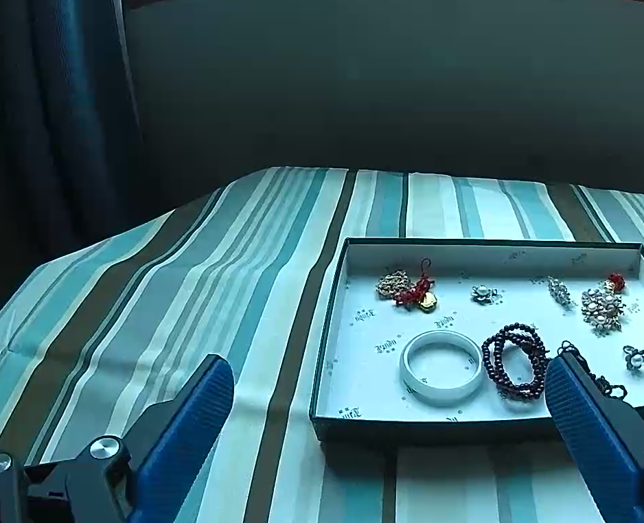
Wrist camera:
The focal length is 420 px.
| pixel (248, 257) vs the shallow white tray at (362, 394) farther | pixel (248, 257) |
| the shallow white tray at (362, 394) to the striped cloth at (184, 298) straight line (inches) | 8.6 |
| the red-and-gold charm at (414, 294) camera depth (inches) | 15.1 |
| viewer distance to the pearl brooch at (601, 309) (inches) | 13.2 |
| pixel (345, 67) vs the striped cloth at (184, 298) nearer | striped cloth at (184, 298) |
| pixel (247, 486) depth estimate (inches) | 10.3 |
| pixel (406, 314) distance from the pearl brooch at (601, 309) (inches) | 7.5 |
| 3D distance between pixel (247, 486) and the red-and-gold charm at (414, 294) (inches) | 8.9 |
